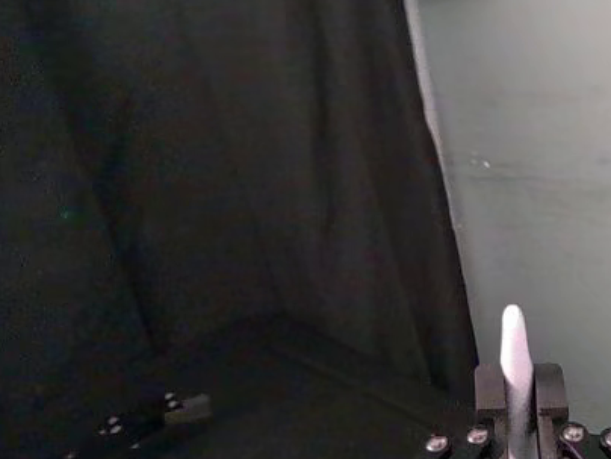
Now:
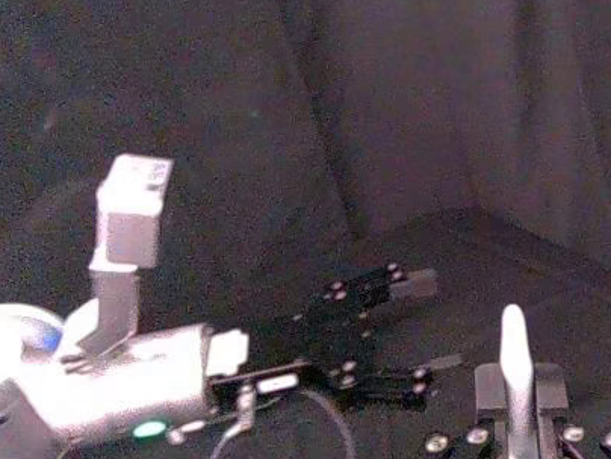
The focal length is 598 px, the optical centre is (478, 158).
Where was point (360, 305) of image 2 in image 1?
[133, 436]
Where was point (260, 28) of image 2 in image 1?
[54, 158]
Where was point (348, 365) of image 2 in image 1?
out of view
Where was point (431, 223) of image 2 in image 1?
[235, 332]
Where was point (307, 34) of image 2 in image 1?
[105, 162]
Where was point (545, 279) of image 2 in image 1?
[332, 383]
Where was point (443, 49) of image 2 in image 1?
[245, 169]
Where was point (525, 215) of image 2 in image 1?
[328, 316]
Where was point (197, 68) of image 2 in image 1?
out of view
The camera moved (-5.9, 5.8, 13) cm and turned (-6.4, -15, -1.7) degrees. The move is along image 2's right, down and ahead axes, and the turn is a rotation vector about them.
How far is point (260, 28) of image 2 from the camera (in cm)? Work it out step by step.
Same point in image 1: (54, 158)
Lens distortion: too large to triangulate
Depth: about 72.9 cm
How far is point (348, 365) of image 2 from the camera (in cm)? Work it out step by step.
Same point in image 1: out of view, so can't triangulate
Depth: about 35.6 cm
